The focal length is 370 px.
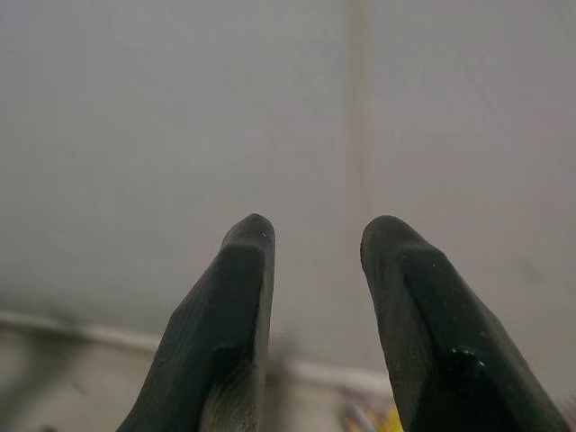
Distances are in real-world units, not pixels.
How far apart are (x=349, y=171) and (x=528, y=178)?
10.4cm

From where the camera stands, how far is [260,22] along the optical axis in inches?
6.91

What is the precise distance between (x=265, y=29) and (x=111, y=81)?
0.339 feet

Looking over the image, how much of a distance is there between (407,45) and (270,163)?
4.35 inches

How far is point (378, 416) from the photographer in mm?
604

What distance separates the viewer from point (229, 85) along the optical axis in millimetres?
206

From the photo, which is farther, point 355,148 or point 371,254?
point 355,148

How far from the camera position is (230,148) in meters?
0.242

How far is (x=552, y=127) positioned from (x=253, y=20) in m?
0.159

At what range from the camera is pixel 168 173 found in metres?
0.272

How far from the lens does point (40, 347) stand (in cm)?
86.0

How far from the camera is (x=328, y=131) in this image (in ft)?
0.710

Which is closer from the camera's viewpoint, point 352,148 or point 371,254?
point 371,254

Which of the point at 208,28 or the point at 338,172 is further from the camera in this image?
the point at 338,172

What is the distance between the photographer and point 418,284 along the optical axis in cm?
6.7

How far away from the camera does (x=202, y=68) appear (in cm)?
20.0

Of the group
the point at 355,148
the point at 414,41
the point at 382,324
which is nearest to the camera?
the point at 382,324

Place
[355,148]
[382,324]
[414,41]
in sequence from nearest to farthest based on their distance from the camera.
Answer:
[382,324] < [414,41] < [355,148]

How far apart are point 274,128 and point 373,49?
7.4 centimetres

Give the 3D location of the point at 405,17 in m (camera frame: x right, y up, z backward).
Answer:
(0.052, 0.086, -0.161)

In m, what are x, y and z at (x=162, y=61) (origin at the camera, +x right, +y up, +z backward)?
(-0.069, 0.083, -0.202)

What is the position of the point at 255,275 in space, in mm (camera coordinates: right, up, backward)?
(-6, -12, -68)

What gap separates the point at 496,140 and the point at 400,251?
15.7 centimetres
